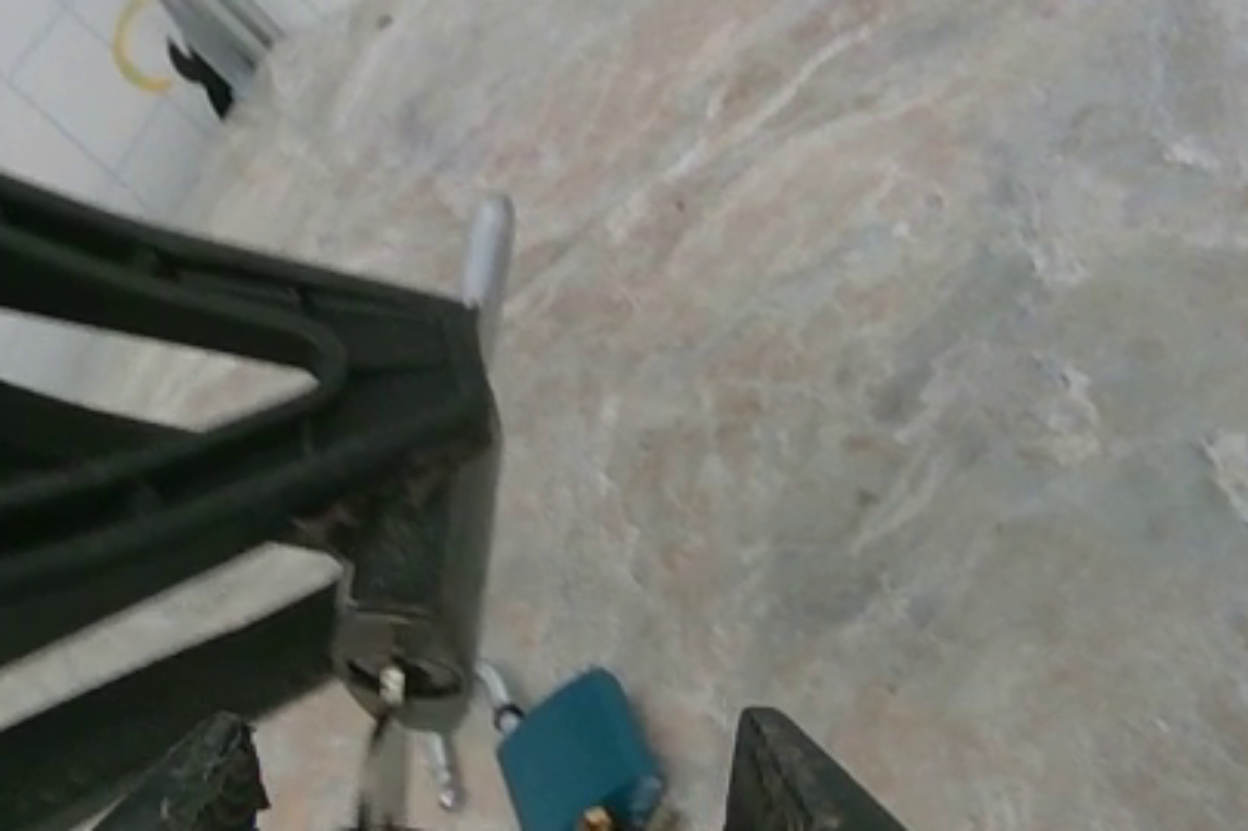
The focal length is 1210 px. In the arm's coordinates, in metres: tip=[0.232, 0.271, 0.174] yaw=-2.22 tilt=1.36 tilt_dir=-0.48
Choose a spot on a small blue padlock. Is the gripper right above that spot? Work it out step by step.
Small blue padlock: pixel (573, 755)
Going straight down, the gripper lands: below the picture
Error right in the picture: about -0.096 m
Error up in the picture: about 0.103 m
Picture right, in the arm's axes = (cos(yaw), sin(yaw)) = (cos(-2.22), sin(-2.22)) = (-0.605, -0.797)
Picture up, in the arm's axes = (-sin(yaw), cos(yaw)) = (0.797, -0.605)
Move = error right * picture right + error up * picture up = -0.096 * (-0.605, -0.797) + 0.103 * (0.797, -0.605) = (0.140, 0.014) m
Target = tip + move = (0.232, 0.271) + (0.140, 0.014) = (0.372, 0.285) m
Length of the move = sqrt(0.140^2 + 0.014^2) = 0.141 m
Lined up (within 0.02 m)? 0.141 >= 0.02, so no
